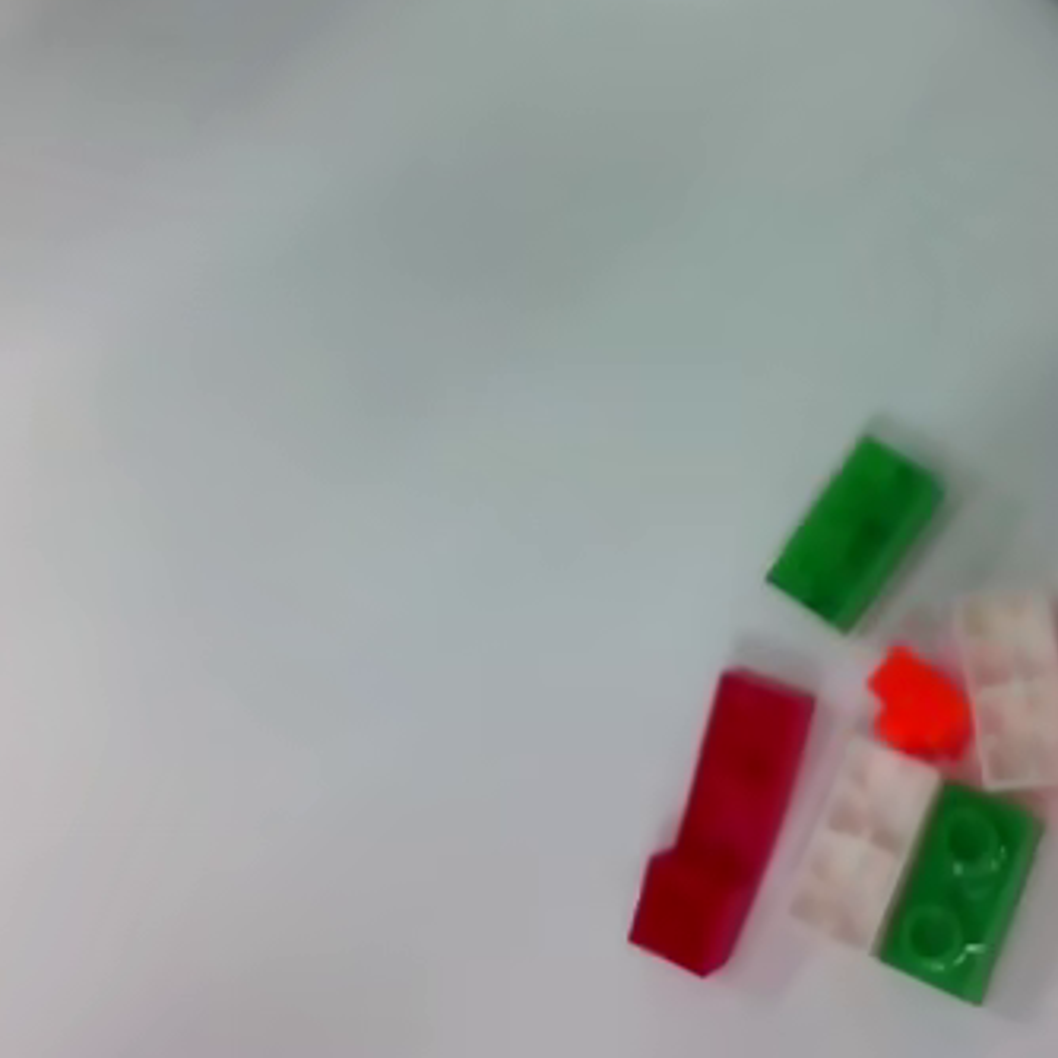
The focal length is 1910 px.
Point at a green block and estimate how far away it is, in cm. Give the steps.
Position in the image: (853, 536)
Endpoints: (809, 606), (906, 461)
Apparent size = √((906 - 809)² + (606 - 461)²) = 174 px
True size ≈ 3.0 cm
Distance = focal length · true size / apparent size = 1910 · 3.0 / 174 = 32.9 cm
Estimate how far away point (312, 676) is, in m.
0.371
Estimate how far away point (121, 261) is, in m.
0.428
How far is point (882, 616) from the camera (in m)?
0.334
